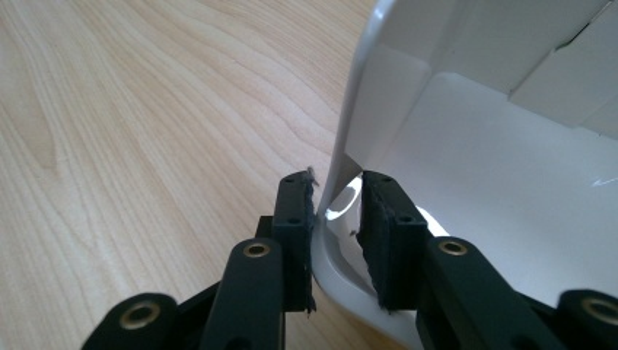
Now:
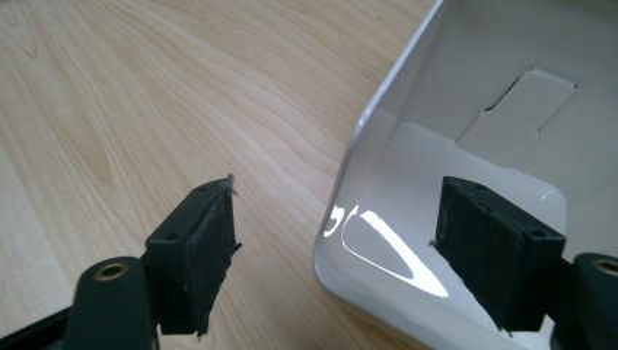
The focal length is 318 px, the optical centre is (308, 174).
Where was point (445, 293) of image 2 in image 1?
hidden
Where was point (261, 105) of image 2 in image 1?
[249, 69]
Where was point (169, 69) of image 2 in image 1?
[138, 28]
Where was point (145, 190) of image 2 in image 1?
[96, 180]
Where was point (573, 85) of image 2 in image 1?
out of view
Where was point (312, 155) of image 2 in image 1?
[311, 131]
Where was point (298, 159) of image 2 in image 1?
[292, 137]
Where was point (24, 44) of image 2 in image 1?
out of view
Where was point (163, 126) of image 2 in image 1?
[126, 98]
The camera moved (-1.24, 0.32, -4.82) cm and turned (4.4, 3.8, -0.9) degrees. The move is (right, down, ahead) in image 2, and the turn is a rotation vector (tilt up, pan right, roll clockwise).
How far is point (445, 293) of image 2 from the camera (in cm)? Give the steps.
Same point in image 1: hidden, so can't triangulate
Estimated depth ≈ 17.6 cm
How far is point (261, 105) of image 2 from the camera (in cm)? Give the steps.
Same point in image 1: (249, 69)
Lens distortion: small
Without the rotation = (249, 69) rotated by (-4.4, -3.8, 0.9) degrees = (230, 93)
Parallax in x = 230 - 261 = -31 px
Pixels from centre = 230 - 308 = -78 px
Depth = (focal length × move right - pixels from centre × move ahead) / parallax = (318 × (-1.24) - (-78) × (-4.82)) / (-31) = (-394.32 - 375.96) / (-31) = -770.28 / (-31) = 24.8 cm
